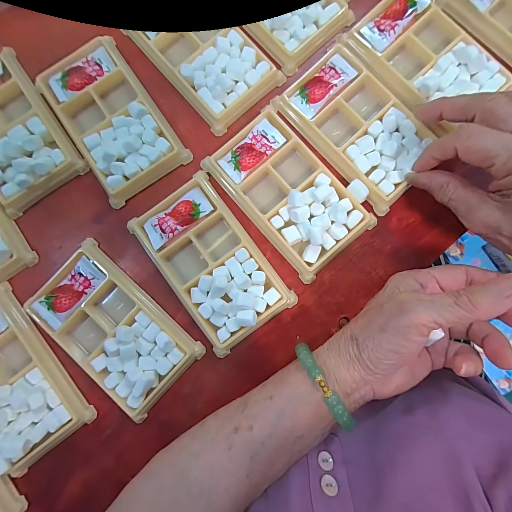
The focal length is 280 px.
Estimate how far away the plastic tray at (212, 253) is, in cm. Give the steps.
Edges: (165, 198), (258, 328)
Actual size ≈ 13.0 cm
Size in the image = sqrt((258 - 165)^2 + (328 - 198)^2) = 160 px
Distance = focal length * actual size / size in the image = 280 * 13.0 / 160 = 22.8 cm
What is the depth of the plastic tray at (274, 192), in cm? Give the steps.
Edges: (236, 134), (341, 250)
Actual size ≈ 12.7 cm
Size in the image = sqrt((341 - 236)^2 + (250 - 134)^2) = 156 px
Distance = focal length * actual size / size in the image = 280 * 12.7 / 156 = 22.8 cm
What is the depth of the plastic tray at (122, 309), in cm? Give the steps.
Edges: (56, 273), (172, 384)
Actual size ≈ 13.1 cm
Size in the image = sqrt((172 - 56)^2 + (384 - 273)^2) = 161 px
Distance = focal length * actual size / size in the image = 280 * 13.1 / 161 = 22.8 cm
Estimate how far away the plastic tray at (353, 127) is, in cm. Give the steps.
Edges: (300, 77), (407, 189)
Actual size ≈ 13.2 cm
Size in the image = sqrt((407 - 300)^2 + (189 - 77)^2) = 155 px
Distance = focal length * actual size / size in the image = 280 * 13.2 / 155 = 23.8 cm
